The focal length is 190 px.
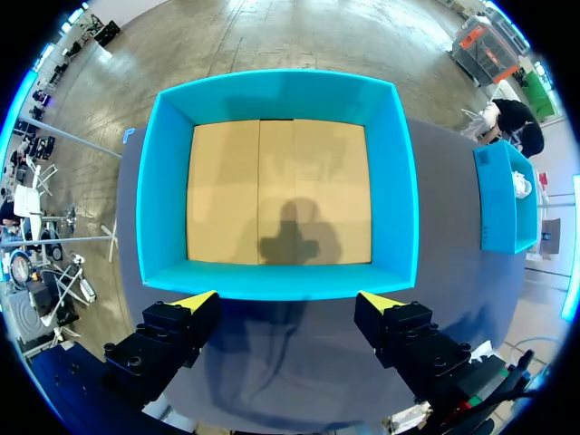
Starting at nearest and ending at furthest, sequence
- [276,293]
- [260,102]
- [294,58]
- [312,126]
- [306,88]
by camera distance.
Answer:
1. [276,293]
2. [306,88]
3. [260,102]
4. [312,126]
5. [294,58]

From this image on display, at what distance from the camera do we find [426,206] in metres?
0.34

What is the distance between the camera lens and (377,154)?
0.977 feet

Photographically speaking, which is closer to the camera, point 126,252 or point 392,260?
point 392,260

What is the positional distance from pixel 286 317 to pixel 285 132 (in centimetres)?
35.8

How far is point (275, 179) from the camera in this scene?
1.112ft

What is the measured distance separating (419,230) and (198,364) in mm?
613

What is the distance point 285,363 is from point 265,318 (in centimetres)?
13.2

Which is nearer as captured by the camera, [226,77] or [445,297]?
[226,77]

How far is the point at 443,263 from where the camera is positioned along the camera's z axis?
0.35 meters

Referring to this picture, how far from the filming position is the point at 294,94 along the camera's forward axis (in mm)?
259

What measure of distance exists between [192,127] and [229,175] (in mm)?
144

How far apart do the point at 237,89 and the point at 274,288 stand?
29.4cm

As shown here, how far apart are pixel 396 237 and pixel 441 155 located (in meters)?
0.31

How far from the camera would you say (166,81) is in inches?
42.50

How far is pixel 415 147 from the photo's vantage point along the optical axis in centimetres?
34.6

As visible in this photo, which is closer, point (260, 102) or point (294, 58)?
point (260, 102)

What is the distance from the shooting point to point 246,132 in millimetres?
337

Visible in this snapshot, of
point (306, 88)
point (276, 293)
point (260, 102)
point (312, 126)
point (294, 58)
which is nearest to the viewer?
point (276, 293)

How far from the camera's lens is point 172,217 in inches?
11.41

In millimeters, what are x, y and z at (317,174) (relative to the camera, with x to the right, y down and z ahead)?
(53, -87, 339)

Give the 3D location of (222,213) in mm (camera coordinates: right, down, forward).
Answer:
(-121, -16, 338)

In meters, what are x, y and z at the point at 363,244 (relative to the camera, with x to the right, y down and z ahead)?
(0.141, 0.042, 0.339)
